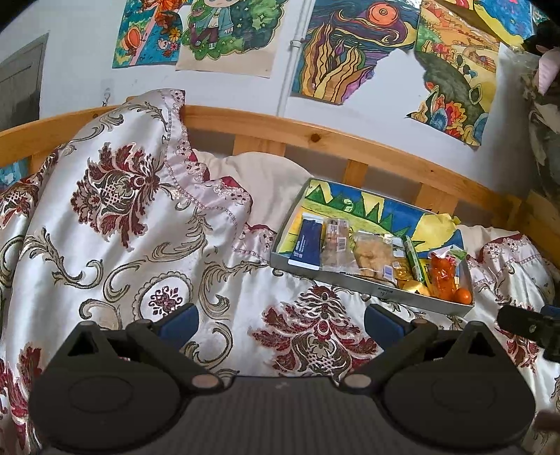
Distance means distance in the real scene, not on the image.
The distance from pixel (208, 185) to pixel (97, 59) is 26.8 in.
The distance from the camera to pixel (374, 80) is 19.7 in.
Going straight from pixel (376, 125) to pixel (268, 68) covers 11.6 in.
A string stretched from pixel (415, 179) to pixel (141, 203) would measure 21.9 in.
